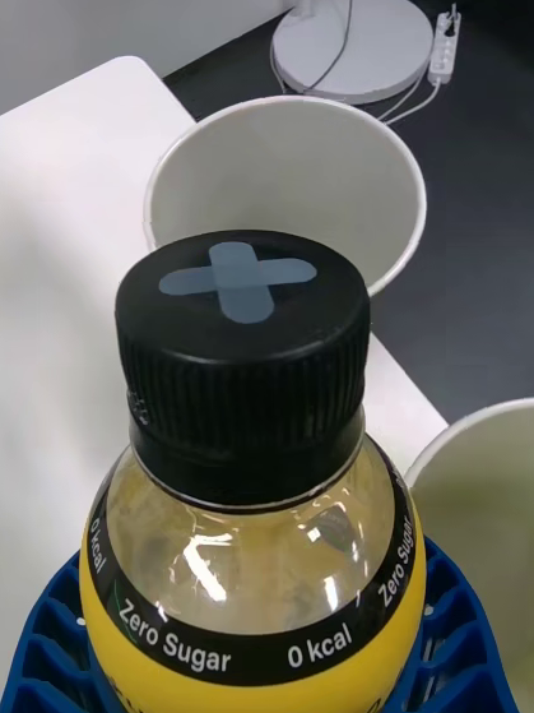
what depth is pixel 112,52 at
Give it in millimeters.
1678 mm.
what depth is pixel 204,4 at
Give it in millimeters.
1747 mm.
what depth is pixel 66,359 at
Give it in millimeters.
590 mm.
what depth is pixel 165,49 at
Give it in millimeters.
1780 mm.
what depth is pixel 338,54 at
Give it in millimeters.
1792 mm.
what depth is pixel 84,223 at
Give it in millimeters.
672 mm.
